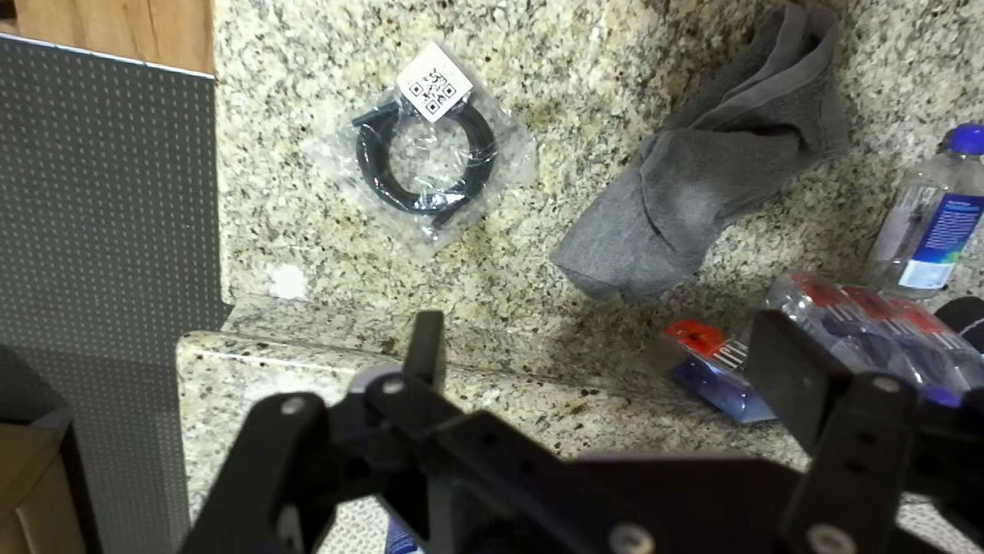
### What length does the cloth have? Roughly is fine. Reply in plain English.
Somewhere around 32 centimetres.

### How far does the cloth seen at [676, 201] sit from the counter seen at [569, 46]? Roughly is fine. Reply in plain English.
Roughly 17 centimetres in a straight line.

